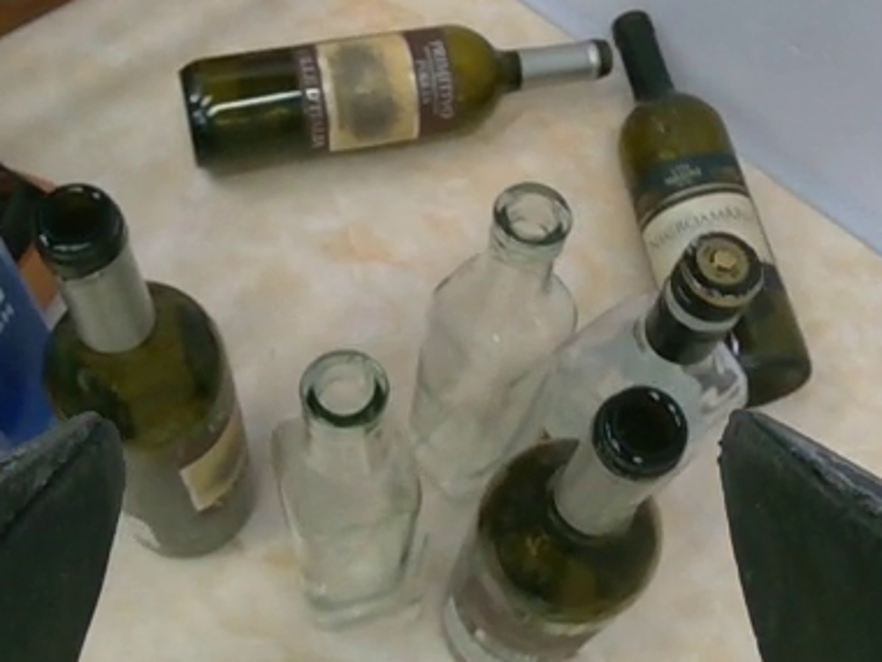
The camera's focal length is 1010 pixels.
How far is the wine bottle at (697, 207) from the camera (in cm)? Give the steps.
Real span: about 6.8 cm
Edges: (642, 228), (746, 189)
Apparent span = sqrt((746 - 642)^2 + (228 - 189)^2) = 111 px
Depth = focal length * real span / apparent span = 1010 * 6.8 / 111 = 61.9 cm
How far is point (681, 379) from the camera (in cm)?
39.5
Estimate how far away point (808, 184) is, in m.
0.722
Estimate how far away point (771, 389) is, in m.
0.582
